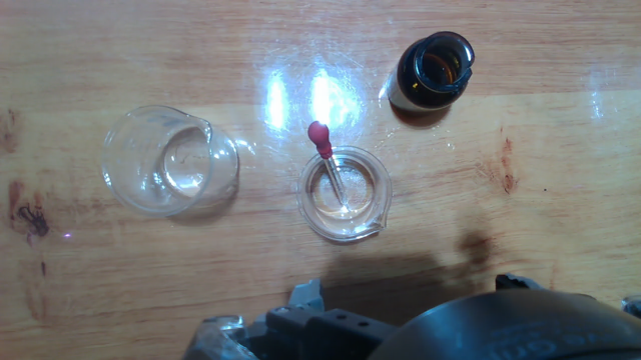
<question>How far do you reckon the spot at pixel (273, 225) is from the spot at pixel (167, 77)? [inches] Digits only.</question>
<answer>6.7</answer>
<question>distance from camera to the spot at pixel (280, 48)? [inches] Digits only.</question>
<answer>16.6</answer>
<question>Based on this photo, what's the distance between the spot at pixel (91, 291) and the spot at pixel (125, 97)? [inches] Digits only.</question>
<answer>7.3</answer>
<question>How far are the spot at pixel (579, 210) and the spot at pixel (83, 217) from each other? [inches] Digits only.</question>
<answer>18.2</answer>
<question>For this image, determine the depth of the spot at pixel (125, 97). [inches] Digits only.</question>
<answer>16.7</answer>
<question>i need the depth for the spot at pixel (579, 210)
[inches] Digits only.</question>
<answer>16.7</answer>
